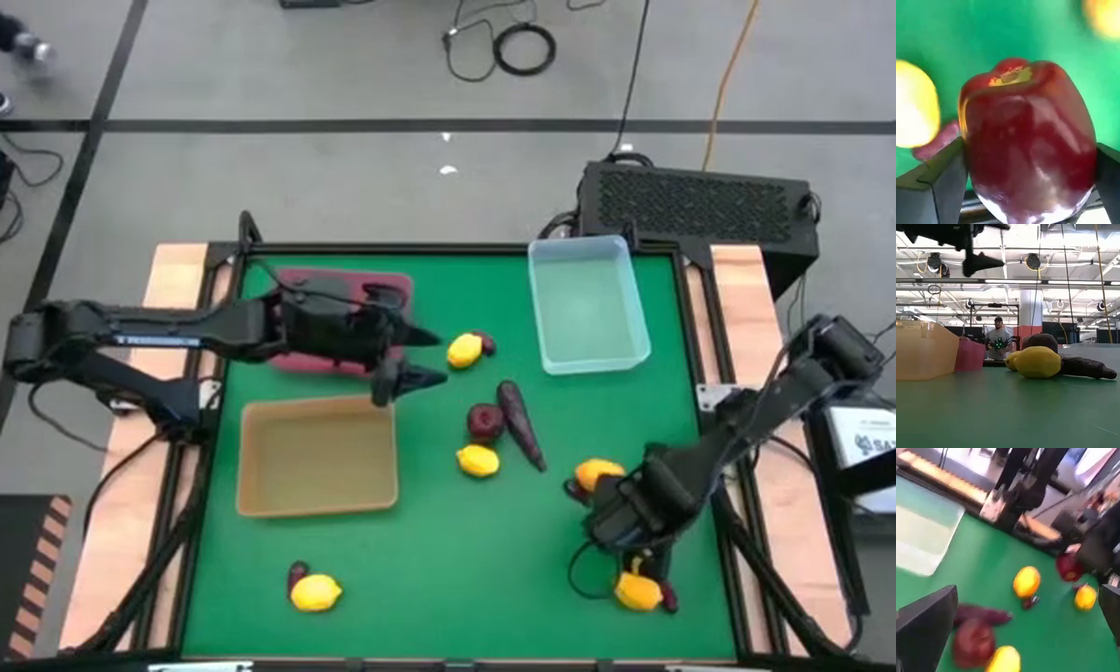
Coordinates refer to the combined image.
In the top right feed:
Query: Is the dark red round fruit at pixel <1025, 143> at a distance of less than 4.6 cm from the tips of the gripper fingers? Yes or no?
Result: Yes
